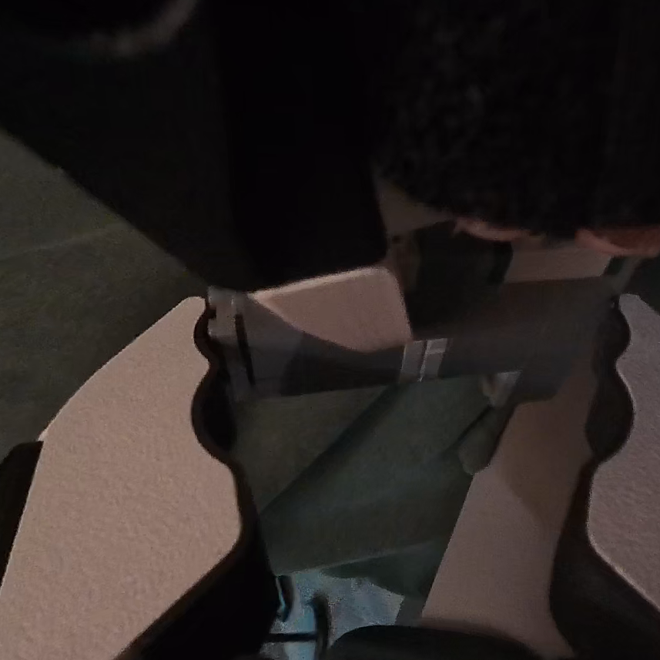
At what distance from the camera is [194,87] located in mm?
37

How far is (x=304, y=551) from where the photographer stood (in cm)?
26.4

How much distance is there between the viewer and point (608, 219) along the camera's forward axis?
40 mm

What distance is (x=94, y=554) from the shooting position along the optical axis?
7.5 cm

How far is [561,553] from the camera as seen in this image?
2.91 inches

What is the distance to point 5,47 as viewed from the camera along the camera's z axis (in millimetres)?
33

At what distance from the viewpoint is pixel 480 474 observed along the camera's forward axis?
0.23 metres

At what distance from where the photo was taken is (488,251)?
102mm

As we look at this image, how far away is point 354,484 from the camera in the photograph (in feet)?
0.80
